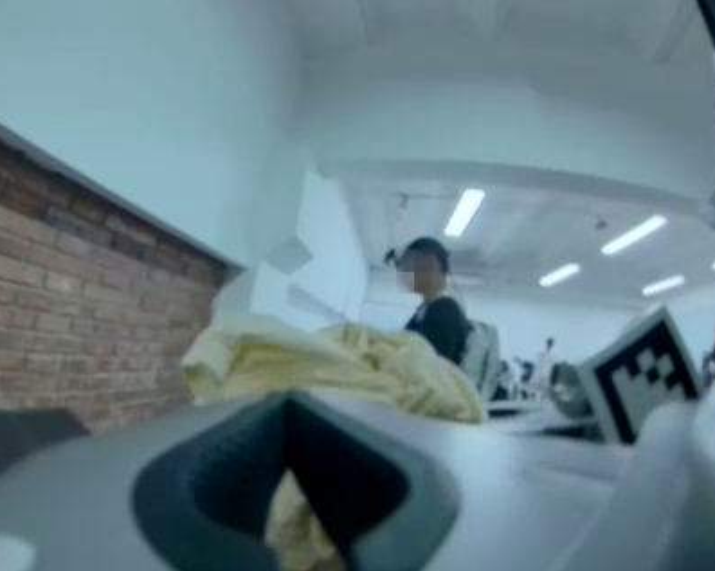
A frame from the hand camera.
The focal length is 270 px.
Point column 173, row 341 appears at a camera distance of 93 cm.
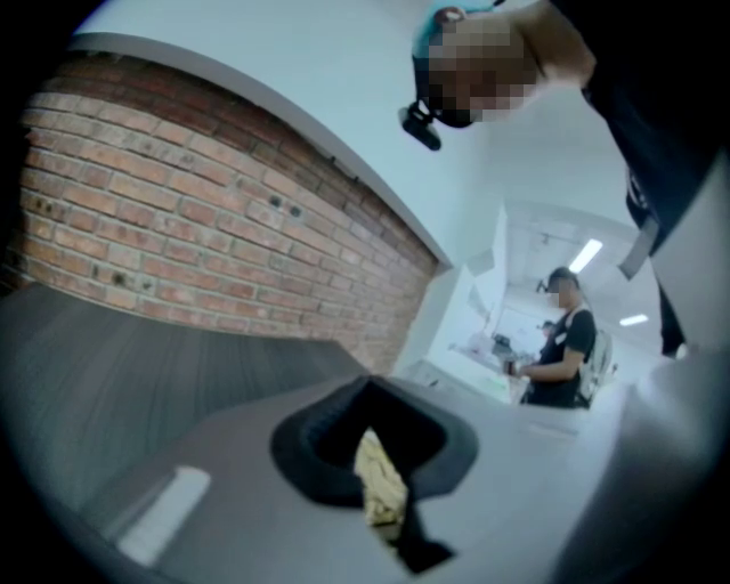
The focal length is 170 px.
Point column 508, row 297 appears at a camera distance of 472 cm.
